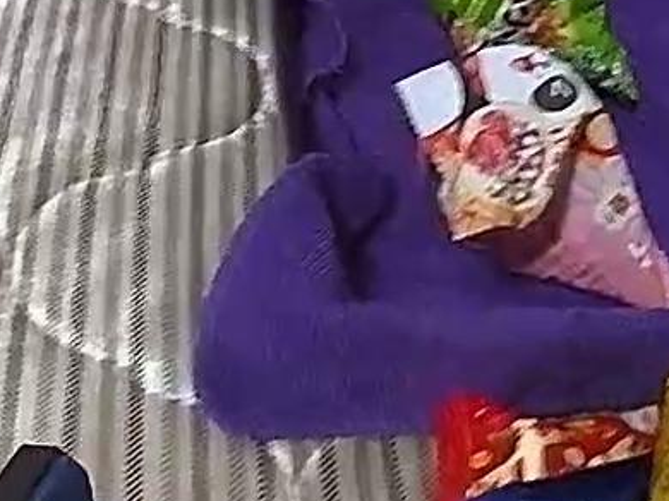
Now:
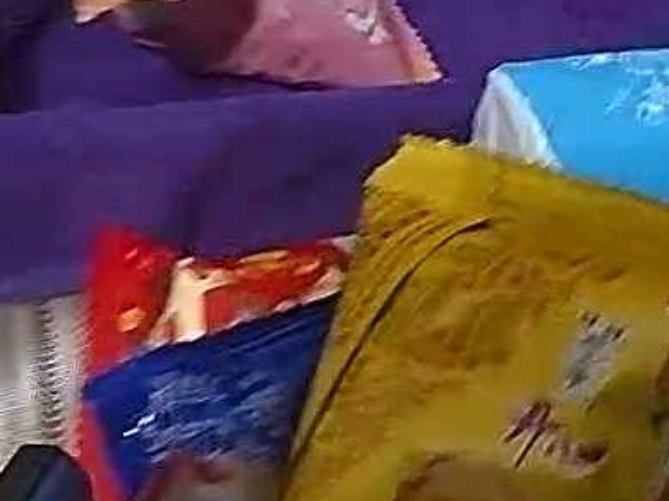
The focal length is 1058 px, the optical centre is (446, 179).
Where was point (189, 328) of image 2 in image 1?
[531, 471]
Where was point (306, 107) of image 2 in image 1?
[614, 319]
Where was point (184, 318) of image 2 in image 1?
[527, 463]
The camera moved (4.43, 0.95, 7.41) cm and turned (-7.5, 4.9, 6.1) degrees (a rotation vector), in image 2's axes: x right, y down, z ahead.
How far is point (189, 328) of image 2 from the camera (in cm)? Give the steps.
In image 1: (531, 471)
Lens distortion: too large to triangulate
Estimated depth: about 15.9 cm
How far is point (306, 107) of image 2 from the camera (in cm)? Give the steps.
In image 1: (614, 319)
Lens distortion: small
With the camera's turn undone = (614, 319) rotated by (7.5, -4.9, -6.1) degrees = (528, 166)
Disparity in x = 528 - 306 = 222 px
Pixels from centre = 528 - 446 = 82 px
Depth = (focal length * move right - pixels from centre * move ahead) / disparity = (1058 * 4.43 - 82 * 7.41) / 222 = (4686.94 - 607.62) / 222 = 4079.32 / 222 = 18.4 cm
